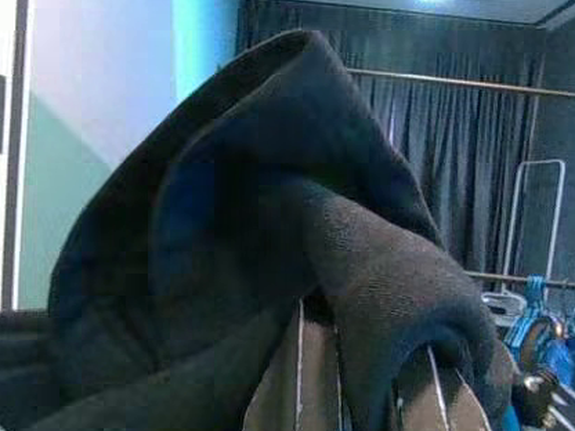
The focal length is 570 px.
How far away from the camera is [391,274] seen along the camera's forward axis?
0.261ft

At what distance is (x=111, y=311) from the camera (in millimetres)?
131

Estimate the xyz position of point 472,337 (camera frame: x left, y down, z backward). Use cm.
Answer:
(-2.7, 1.8, -7.9)

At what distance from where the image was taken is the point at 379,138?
11.3 centimetres

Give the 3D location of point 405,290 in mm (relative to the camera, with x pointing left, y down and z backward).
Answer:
(-16, 10, -76)

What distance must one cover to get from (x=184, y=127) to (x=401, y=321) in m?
0.070

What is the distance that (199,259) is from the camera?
4.68 inches

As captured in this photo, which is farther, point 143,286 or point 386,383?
point 143,286

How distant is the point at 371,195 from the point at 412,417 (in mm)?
58

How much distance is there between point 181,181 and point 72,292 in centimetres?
4.1

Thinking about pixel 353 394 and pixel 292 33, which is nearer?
pixel 353 394

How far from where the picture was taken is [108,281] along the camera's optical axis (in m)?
0.131

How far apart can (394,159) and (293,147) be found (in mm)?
21

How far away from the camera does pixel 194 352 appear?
0.112m

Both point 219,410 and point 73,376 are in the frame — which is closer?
point 219,410

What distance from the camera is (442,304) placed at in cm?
7.6

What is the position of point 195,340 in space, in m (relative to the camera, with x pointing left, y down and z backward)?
(0.019, 0.025, -0.113)

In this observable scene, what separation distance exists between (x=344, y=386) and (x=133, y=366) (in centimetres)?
7.3

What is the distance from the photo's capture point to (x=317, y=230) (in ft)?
0.316

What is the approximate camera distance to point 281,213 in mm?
111

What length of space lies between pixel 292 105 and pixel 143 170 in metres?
0.038
